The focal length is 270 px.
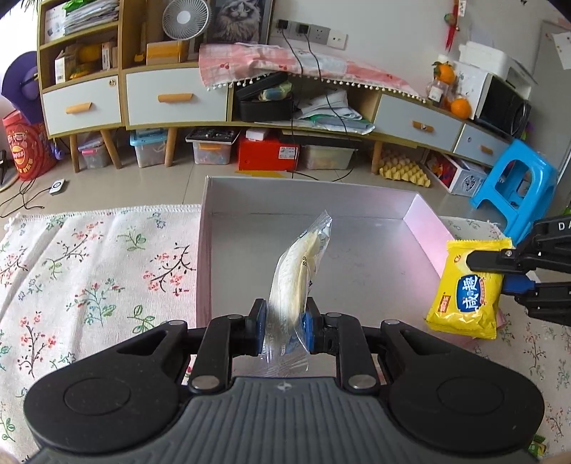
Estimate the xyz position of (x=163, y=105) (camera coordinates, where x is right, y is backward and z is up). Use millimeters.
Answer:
(-407, -752, 467)

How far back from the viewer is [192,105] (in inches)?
30.52

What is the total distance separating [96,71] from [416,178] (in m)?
1.47

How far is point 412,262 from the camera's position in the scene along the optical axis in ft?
0.89

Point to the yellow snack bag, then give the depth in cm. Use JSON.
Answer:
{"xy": [468, 289], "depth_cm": 16.9}

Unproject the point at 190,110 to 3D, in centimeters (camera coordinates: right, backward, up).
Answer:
(-31.5, -78.9, 45.0)

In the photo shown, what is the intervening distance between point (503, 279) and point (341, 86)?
37.60 inches

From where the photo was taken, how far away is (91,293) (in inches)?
7.00

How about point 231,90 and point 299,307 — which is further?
point 231,90

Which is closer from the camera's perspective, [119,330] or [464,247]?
[119,330]

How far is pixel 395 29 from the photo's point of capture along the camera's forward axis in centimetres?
83.8

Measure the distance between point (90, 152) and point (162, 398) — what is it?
115.4 cm

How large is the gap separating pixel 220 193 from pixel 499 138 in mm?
1496

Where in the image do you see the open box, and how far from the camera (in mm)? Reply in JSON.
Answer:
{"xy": [425, 228], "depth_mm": 285}

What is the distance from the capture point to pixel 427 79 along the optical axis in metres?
1.00

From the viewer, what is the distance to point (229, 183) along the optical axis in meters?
0.25

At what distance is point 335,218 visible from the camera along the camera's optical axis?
30.0 centimetres

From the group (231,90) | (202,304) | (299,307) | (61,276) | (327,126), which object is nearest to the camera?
(299,307)

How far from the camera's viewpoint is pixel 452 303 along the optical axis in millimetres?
175

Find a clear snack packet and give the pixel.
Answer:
[298,282]
